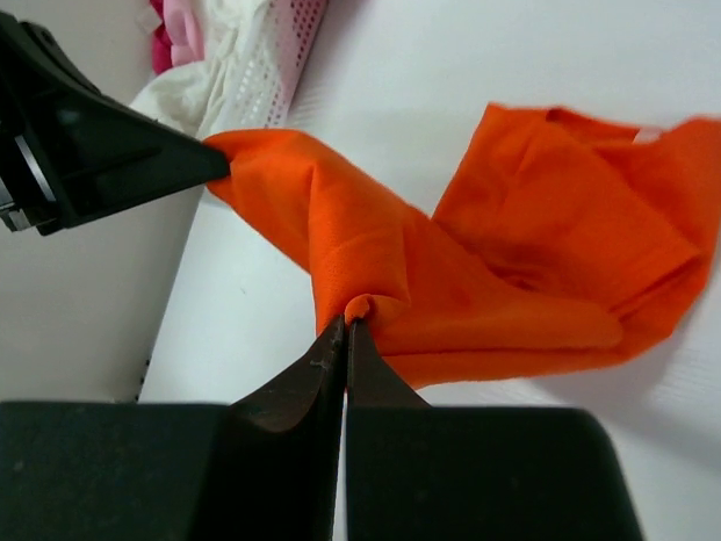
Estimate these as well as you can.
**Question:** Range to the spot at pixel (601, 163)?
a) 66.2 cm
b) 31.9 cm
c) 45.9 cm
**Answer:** b) 31.9 cm

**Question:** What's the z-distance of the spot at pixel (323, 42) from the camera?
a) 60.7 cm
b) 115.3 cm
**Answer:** a) 60.7 cm

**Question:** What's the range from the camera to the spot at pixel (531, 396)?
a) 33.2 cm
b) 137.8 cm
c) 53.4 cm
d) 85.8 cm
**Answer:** a) 33.2 cm

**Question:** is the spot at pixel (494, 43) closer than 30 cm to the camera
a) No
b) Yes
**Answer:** a) No

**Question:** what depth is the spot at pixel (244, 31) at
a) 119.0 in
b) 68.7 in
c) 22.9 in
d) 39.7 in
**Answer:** c) 22.9 in

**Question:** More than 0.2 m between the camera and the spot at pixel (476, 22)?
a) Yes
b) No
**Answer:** a) Yes

